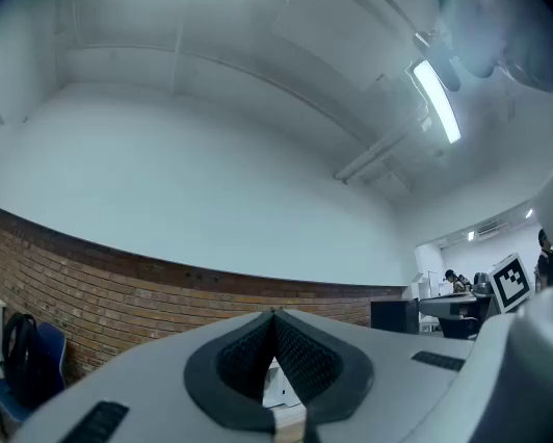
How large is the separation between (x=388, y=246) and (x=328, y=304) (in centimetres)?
165.0

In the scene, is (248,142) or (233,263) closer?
(233,263)

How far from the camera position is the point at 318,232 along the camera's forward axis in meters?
1.528

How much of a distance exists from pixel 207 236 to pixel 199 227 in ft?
0.277

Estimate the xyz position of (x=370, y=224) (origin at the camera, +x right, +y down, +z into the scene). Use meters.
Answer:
(1.421, 0.019, 2.199)

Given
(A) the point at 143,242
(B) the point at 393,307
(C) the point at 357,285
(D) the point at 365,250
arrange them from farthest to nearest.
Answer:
(D) the point at 365,250 → (C) the point at 357,285 → (B) the point at 393,307 → (A) the point at 143,242

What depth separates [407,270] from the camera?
2511 mm

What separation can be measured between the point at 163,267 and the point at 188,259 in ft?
0.721

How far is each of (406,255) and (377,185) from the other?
151.8 cm

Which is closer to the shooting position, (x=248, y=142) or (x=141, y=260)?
(x=141, y=260)

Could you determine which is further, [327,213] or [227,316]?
[327,213]

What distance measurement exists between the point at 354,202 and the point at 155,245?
2.346m

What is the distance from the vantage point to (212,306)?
928 millimetres

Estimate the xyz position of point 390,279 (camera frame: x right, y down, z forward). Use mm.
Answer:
(1747, 841, 2016)

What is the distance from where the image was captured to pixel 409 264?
254.5cm

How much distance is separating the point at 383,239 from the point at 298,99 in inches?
90.73

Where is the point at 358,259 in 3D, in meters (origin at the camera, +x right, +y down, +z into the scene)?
(0.972, 0.435, 1.721)

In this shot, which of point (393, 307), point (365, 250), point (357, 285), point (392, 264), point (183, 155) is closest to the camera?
point (183, 155)

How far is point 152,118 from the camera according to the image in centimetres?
107.0

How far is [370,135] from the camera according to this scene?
199.1 centimetres

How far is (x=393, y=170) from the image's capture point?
2.406 meters

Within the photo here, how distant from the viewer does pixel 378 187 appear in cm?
278.0

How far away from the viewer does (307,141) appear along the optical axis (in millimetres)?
2014
